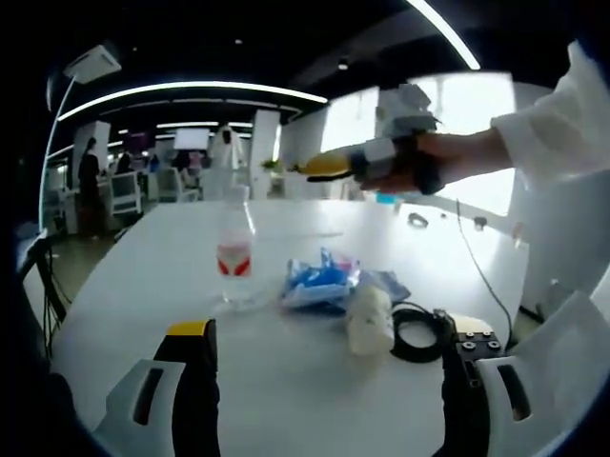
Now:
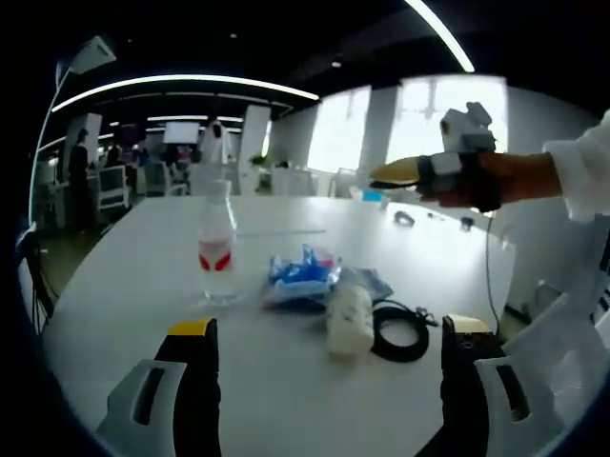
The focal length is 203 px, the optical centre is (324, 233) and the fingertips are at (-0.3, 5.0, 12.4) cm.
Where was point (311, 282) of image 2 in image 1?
[331, 285]
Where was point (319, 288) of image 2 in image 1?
[340, 291]
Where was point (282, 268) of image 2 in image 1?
[301, 271]
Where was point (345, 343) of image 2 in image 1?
[367, 345]
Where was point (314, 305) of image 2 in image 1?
[333, 308]
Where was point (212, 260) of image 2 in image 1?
[231, 265]
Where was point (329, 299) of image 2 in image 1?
[349, 302]
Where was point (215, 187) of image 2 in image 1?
[234, 192]
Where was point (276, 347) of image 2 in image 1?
[297, 351]
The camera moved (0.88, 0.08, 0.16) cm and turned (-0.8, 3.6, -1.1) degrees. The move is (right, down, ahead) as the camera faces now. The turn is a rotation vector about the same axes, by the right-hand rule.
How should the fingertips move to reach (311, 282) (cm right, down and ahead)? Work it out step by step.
Match in image 1: (331, 285)
Lens distortion: small
Corrected for the turn = (331, 285) rotated by (0.8, -3.6, 1.1) degrees = (317, 282)
Disparity in x = 317 - 311 = 6 px, too small to triangulate
Depth: about 24.7 cm
Right of the camera = (x - centre x) * depth / focal length = (311 - 324) * 24.7 / 203 = -1.6 cm
Down from the camera = (y - centre y) * depth / focal length = (282 - 233) * 24.7 / 203 = 6.0 cm
From the fingertips = (right, down, depth) - fingertips = (-1.6, 6.0, 24.7) - (-0.3, 5.0, 12.4) = (-1.3, 1.0, 12.3) cm
Between the fingers? no
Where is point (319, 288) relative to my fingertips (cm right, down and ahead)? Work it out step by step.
Match in image 1: (340, 291)
Lens distortion: small
Corrected for the turn = (340, 291) rotated by (0.8, -3.6, 1.1) degrees = (326, 288)
Disparity in x = 326 - 319 = 7 px, too small to triangulate
Depth: about 24.5 cm
Right of the camera = (x - centre x) * depth / focal length = (319 - 324) * 24.5 / 203 = -0.6 cm
Down from the camera = (y - centre y) * depth / focal length = (288 - 233) * 24.5 / 203 = 6.6 cm
From the fingertips = (right, down, depth) - fingertips = (-0.6, 6.6, 24.5) - (-0.3, 5.0, 12.4) = (-0.3, 1.6, 12.1) cm
Between the fingers? no
